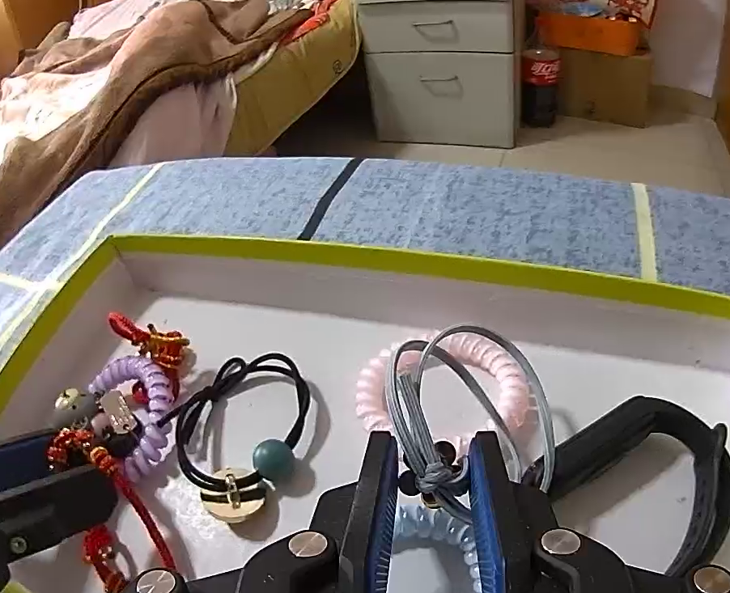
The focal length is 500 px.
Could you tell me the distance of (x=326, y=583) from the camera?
0.232 ft

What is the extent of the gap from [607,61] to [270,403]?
138.1 centimetres

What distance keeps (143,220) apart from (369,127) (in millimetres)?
1227

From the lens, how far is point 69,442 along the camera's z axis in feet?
0.479

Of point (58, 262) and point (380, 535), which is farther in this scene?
point (58, 262)

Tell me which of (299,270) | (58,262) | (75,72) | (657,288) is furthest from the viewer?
(75,72)

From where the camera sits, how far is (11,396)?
0.550ft

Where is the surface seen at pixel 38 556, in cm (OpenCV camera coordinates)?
(-12.5, 9.1, 13.6)

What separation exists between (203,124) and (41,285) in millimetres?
574

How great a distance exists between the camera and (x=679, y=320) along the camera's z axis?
137 mm

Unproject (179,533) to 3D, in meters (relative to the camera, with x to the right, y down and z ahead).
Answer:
(-0.061, 0.074, 0.138)

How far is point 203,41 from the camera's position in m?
0.853

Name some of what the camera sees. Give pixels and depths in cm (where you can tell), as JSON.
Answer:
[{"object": "blue coil tie", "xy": [433, 589]}, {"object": "black band", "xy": [643, 451]}, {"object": "grey elastic hair tie", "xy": [465, 379]}, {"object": "bed", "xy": [28, 144], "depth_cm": 65.5}]

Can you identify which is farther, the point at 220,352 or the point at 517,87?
the point at 517,87

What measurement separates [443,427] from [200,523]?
0.275ft

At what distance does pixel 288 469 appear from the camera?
5.64 inches

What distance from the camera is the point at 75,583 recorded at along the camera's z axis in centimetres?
12.8

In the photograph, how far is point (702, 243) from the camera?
185 mm
